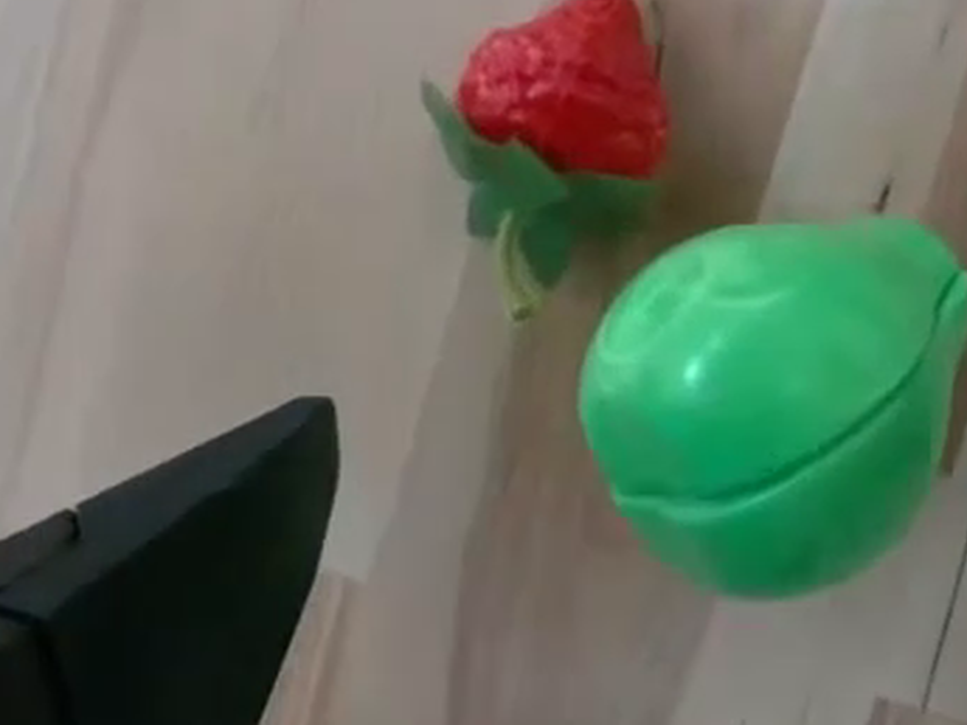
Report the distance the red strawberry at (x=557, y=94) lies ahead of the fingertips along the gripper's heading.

Around 31 mm.

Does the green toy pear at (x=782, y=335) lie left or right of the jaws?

Right.

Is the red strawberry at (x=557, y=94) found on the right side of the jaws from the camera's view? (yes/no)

No.

